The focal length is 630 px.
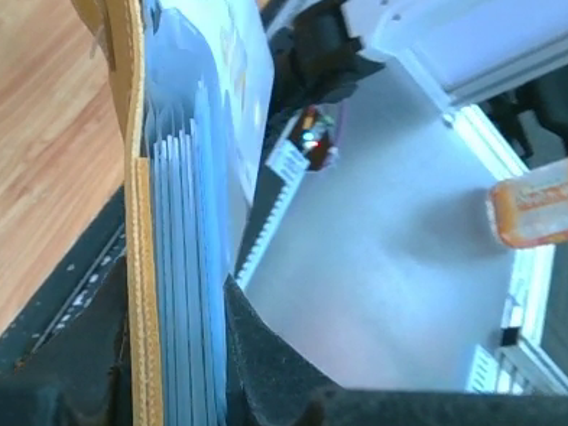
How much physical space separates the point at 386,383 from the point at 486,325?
0.762ft

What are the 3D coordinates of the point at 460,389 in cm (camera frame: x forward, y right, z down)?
(80.2, 21.0, 21.4)

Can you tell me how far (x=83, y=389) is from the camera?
0.074 meters

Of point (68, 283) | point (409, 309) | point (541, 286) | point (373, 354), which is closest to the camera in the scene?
point (68, 283)

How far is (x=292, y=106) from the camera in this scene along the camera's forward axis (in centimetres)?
67.0

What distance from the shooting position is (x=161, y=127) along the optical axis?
10.0cm

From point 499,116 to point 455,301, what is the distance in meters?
2.087

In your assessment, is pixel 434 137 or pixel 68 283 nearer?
pixel 68 283

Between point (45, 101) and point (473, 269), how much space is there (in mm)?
623

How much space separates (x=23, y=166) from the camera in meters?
0.479

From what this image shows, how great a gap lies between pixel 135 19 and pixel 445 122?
2.962ft

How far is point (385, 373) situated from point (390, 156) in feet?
0.919

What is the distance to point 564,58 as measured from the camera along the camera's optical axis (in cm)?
87.9

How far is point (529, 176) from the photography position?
92.9 cm

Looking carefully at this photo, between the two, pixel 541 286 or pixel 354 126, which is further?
pixel 541 286

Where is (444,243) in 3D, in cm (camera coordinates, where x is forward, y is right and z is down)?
(86.6, 20.7, 4.0)

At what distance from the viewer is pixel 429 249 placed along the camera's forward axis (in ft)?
2.751

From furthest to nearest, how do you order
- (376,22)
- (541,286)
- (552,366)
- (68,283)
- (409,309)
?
1. (541,286)
2. (552,366)
3. (409,309)
4. (376,22)
5. (68,283)

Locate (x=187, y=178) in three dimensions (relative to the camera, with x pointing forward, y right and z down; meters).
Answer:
(0.101, -0.016, -0.006)

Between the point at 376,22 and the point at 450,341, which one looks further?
the point at 450,341

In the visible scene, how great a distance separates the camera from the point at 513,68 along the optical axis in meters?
0.916

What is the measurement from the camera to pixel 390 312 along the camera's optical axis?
749mm

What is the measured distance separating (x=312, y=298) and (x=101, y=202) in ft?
0.830
